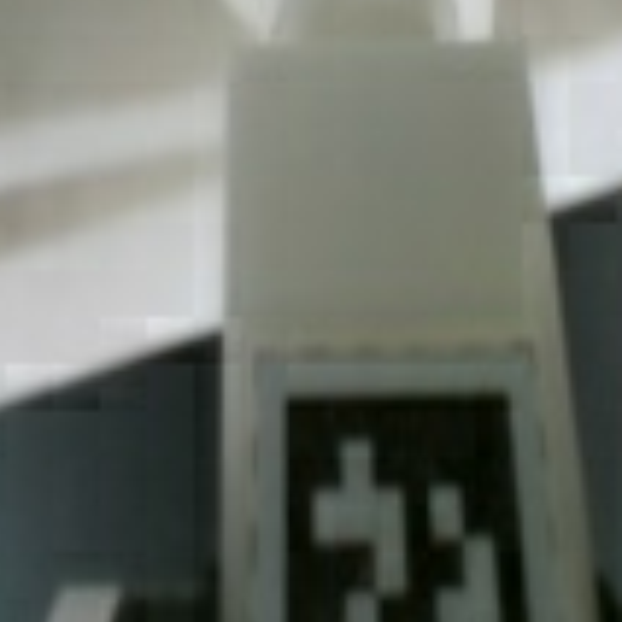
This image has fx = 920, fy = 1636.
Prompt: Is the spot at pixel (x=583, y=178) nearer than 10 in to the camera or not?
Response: Yes

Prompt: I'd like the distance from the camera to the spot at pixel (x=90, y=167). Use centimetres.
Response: Close to 15.2 cm.

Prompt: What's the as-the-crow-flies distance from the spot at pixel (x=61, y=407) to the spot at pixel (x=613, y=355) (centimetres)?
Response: Straight line: 13.7 cm.

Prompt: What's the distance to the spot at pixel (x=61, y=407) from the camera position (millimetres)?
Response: I'd estimate 224 mm.

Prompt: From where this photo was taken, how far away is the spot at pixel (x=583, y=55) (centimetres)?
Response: Depth: 14.5 cm.

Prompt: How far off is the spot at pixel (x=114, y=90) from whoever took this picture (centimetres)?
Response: Maybe 14.1 cm.

